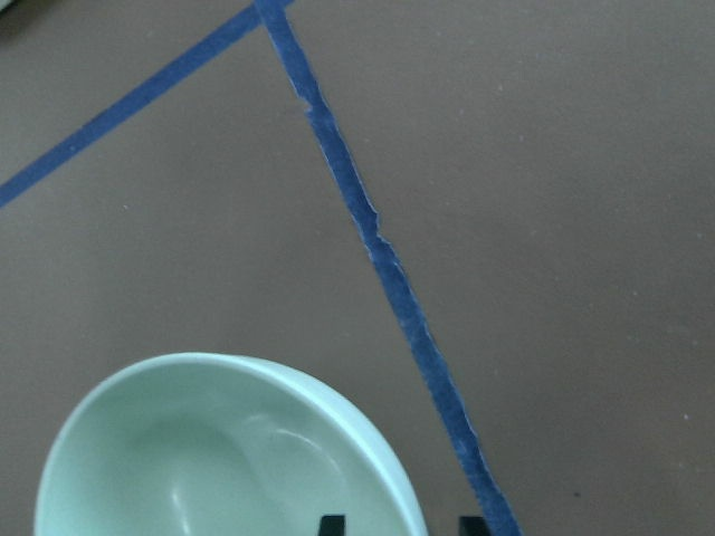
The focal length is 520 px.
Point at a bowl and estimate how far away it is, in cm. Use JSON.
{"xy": [190, 443], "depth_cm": 20.2}
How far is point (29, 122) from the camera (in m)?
0.247
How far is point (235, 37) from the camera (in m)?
0.211
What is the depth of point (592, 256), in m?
0.169
